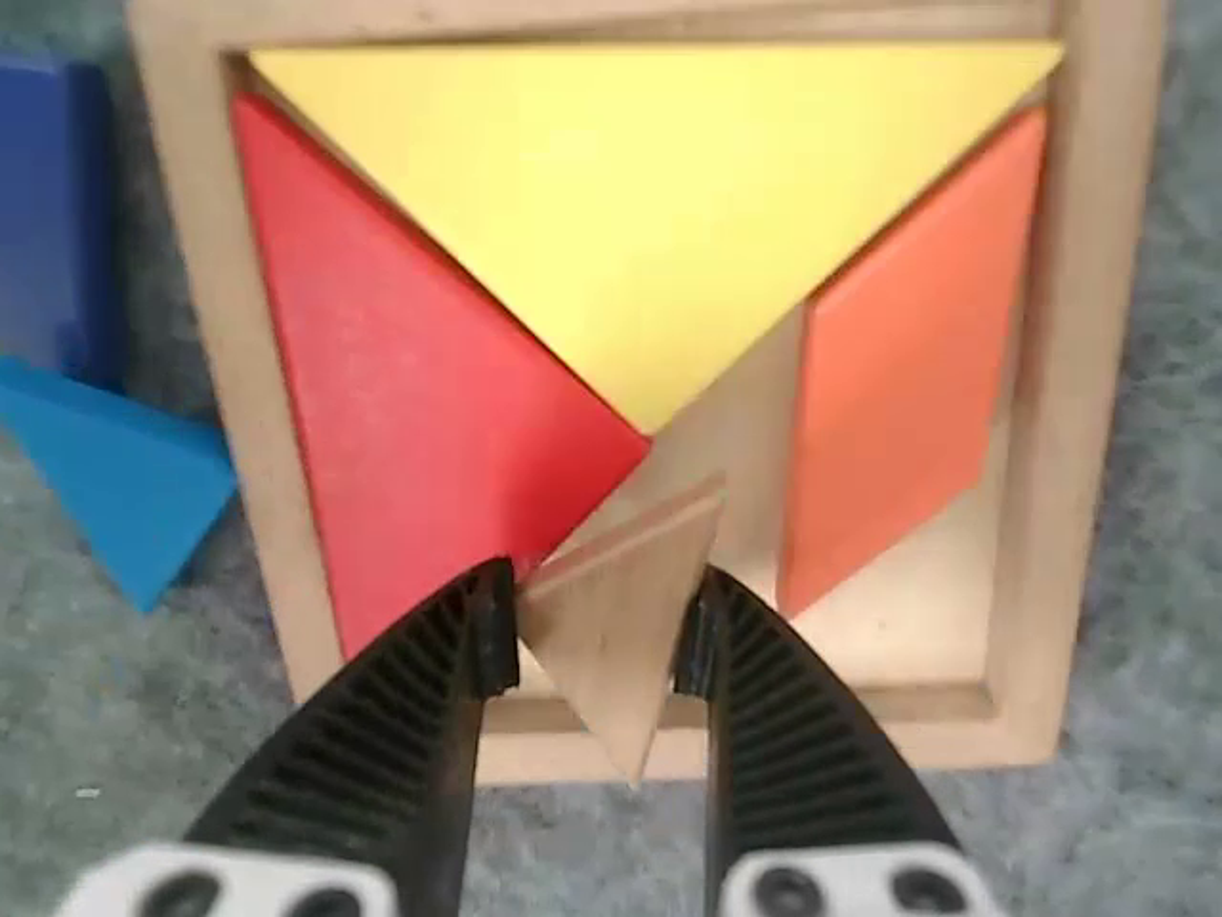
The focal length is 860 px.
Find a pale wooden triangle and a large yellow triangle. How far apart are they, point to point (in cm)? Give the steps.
Pale wooden triangle: pixel (621, 564), depth ~ 12.4 cm
Large yellow triangle: pixel (648, 209), depth ~ 11.8 cm
Offset in the image plane ~ 5.0 cm
Depth offset = 12.4 - 11.8 = 0.6 cm
Straight-line distance = sqrt(offset in the image plane**2 + depth offset**2) = sqrt(5.0**2 + 0.6**2) = 5.0 cm
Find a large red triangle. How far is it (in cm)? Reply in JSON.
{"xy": [401, 421], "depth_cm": 12.9}
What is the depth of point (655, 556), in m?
0.123
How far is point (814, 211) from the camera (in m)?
0.118
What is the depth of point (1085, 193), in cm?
11.8
